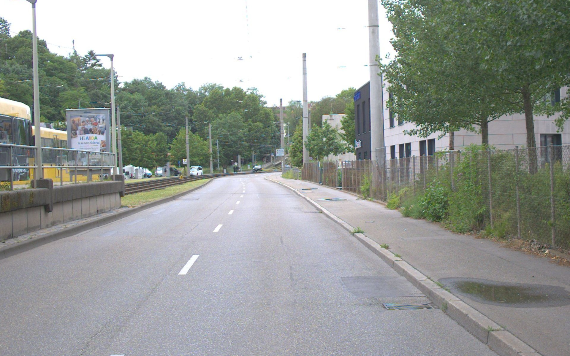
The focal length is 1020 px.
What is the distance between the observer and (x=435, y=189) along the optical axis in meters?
26.2

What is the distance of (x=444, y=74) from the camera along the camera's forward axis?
908 inches

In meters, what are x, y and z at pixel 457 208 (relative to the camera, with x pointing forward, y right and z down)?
(22.71, 3.90, 0.76)

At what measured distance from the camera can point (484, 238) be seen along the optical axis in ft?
61.6

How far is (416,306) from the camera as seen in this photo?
11.3 metres

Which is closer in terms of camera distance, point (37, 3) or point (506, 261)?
point (506, 261)

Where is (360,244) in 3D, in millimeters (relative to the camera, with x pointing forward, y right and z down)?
(19613, 1487, 1336)

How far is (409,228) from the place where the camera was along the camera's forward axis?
23038 mm

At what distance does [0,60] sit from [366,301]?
9255mm

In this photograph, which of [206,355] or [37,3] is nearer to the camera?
[206,355]

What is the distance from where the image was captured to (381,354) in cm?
822

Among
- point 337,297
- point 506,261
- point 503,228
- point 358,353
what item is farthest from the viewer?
point 503,228

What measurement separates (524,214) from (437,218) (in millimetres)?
6325

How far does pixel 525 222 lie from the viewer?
17.6 meters

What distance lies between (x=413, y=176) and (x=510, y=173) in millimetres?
12448

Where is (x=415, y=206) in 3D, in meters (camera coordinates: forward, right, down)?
(27.24, 3.54, 0.84)

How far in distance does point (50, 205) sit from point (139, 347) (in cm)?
1341

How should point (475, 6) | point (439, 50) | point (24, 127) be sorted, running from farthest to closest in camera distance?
point (24, 127) → point (439, 50) → point (475, 6)

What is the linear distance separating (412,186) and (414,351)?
23.0 m

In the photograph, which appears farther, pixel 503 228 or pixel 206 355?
pixel 503 228

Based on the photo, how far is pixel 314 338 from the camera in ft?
29.4

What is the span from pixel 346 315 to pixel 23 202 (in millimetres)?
10295

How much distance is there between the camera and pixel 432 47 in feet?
81.7
